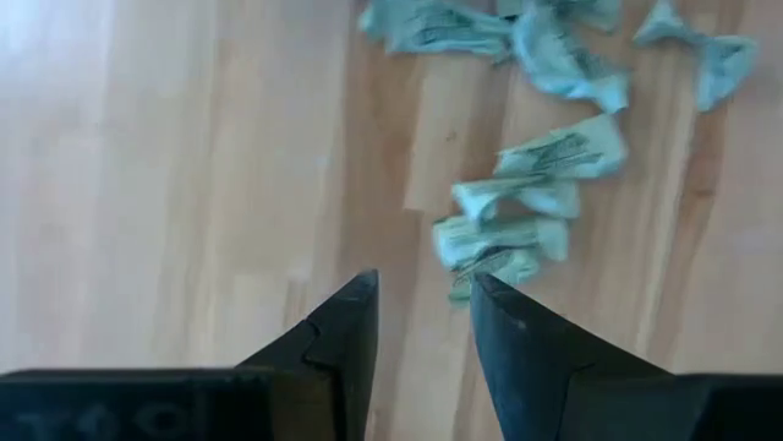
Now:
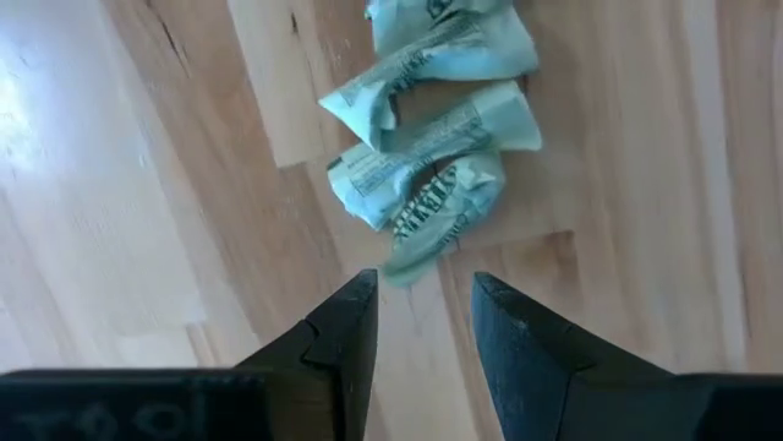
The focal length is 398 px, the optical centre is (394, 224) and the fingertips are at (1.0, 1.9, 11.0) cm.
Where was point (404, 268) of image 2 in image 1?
[460, 299]
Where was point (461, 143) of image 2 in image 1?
[522, 242]
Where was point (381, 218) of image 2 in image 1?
[455, 264]
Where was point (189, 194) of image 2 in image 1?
[339, 199]
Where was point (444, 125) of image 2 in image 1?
[516, 229]
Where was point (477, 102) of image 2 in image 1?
[539, 224]
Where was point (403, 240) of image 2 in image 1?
[463, 282]
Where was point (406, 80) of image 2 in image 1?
[508, 197]
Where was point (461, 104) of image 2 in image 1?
[530, 221]
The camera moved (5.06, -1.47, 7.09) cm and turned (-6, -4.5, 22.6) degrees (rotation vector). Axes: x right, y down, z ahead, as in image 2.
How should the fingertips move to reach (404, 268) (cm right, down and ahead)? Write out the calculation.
Match in image 1: (460, 299)
Lens distortion: small
With the camera's turn undone = (460, 299) rotated by (6, 4.5, -22.6) degrees = (507, 221)
Shift in x = 507 - 404 = 103 px
Pixels from centre = 507 - 394 = 113 px
Depth = (focal length × move right - pixels from centre × move ahead) / shift = (398 × 5.06 - 113 × 7.09) / 103 = (2013.88 - 801.17) / 103 = 1212.71 / 103 = 11.8 cm
Right of the camera = (x - centre x) × depth / focal length = (404 - 394) × 11.8 / 398 = 0.3 cm
Down from the camera = (y - centre y) × depth / focal length = (268 - 224) × 11.8 / 398 = 1.3 cm
Offset = (right, down, depth) - fingertips = (0.3, 1.3, 11.8) - (1.0, 1.9, 11.0) = (-0.7, -0.6, 0.8) cm
Between the fingers? maybe
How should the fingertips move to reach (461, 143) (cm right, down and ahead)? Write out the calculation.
Match in image 1: (522, 242)
Lens distortion: small
With the camera's turn undone = (522, 242) rotated by (6, 4.5, -22.6) degrees = (546, 143)
Shift in x = 546 - 461 = 85 px
Pixels from centre = 546 - 394 = 152 px
Depth = (focal length × move right - pixels from centre × move ahead) / shift = (398 × 5.06 - 152 × 7.09) / 85 = (2013.88 - 1077.68) / 85 = 936.2 / 85 = 11.0 cm
Right of the camera = (x - centre x) × depth / focal length = (461 - 394) × 11.0 / 398 = 1.9 cm
Down from the camera = (y - centre y) × depth / focal length = (143 - 224) × 11.0 / 398 = -2.2 cm
Offset = (right, down, depth) - fingertips = (1.9, -2.2, 11.0) - (1.0, 1.9, 11.0) = (0.9, -4.1, 0.0) cm
Between the fingers? no
